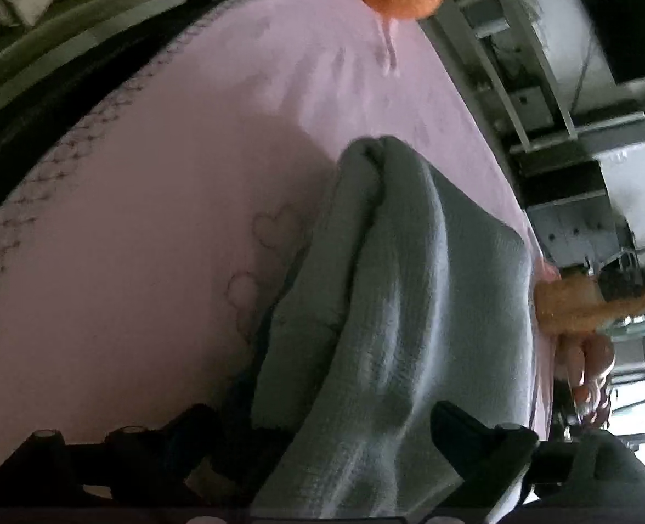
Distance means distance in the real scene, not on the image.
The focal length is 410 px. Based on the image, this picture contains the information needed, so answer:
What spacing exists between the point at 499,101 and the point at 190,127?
7.972 feet

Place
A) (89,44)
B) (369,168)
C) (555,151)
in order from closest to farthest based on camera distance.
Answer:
(89,44), (369,168), (555,151)

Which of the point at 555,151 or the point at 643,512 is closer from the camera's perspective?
the point at 643,512

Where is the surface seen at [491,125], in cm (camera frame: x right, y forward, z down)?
(95.5, 211.1, -80.7)

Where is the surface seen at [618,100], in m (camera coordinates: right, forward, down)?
(1.760, 1.841, -1.043)

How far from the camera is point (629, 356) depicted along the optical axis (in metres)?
2.234

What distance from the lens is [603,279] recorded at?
1.770 feet

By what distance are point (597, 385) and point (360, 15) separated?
2.288 ft

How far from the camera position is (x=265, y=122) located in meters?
0.185

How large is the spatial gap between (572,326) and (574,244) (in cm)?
204.9

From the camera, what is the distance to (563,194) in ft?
6.855

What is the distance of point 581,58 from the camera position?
1784mm

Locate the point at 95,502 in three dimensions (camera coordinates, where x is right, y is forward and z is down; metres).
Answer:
(-0.044, 0.058, 0.044)

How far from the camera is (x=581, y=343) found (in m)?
0.591

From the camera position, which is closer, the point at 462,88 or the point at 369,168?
the point at 369,168

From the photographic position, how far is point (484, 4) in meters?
1.659

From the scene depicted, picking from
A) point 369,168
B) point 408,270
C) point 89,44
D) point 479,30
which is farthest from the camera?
point 479,30

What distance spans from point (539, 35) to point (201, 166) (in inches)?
94.47

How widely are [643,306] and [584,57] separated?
2.060 m

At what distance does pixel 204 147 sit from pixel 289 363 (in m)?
0.091

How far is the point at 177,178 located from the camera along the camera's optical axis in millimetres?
144

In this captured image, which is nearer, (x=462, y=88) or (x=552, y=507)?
(x=552, y=507)

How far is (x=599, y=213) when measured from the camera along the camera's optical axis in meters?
2.027
